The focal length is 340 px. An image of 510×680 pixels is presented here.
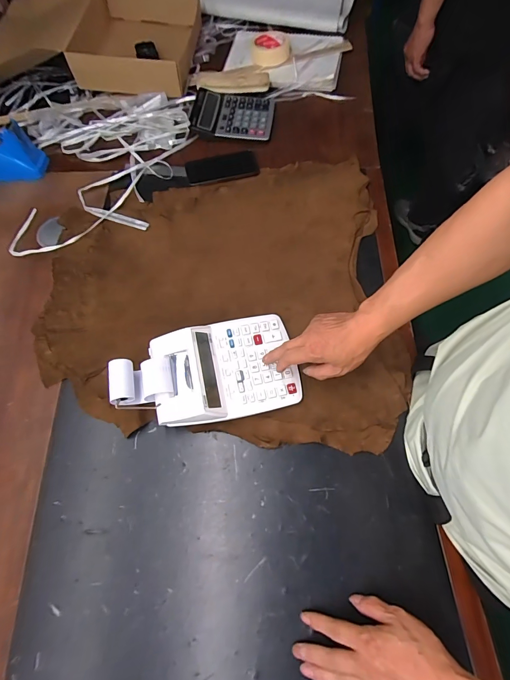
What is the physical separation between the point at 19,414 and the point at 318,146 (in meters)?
0.83

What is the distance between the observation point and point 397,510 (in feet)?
1.56

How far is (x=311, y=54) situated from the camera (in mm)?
925

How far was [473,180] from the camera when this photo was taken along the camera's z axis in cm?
157.7

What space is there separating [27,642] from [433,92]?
2132mm

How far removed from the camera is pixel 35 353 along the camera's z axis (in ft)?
1.96

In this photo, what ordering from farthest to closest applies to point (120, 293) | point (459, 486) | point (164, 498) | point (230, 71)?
1. point (230, 71)
2. point (120, 293)
3. point (164, 498)
4. point (459, 486)

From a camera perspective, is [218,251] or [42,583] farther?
[218,251]

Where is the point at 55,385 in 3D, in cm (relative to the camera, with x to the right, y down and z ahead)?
(-33.7, 7.7, 57.1)

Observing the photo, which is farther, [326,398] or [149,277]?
[149,277]

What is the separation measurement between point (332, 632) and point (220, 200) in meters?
0.74

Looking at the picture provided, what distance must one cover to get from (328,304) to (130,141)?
64.8 centimetres

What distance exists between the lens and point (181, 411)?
0.49 m

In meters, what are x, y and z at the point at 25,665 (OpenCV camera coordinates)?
(-0.295, 0.418, 0.433)

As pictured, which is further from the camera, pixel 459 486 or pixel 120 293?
pixel 120 293

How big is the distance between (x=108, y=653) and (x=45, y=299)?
573 millimetres

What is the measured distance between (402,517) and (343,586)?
0.12 meters

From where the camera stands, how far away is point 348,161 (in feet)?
2.51

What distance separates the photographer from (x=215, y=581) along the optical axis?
0.45 metres

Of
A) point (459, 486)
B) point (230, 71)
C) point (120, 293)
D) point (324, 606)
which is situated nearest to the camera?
point (459, 486)

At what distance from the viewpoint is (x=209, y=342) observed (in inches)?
21.88

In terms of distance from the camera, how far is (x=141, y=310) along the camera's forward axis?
61.3cm

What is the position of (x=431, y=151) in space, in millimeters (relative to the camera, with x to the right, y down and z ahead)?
(840, -894, 1602)
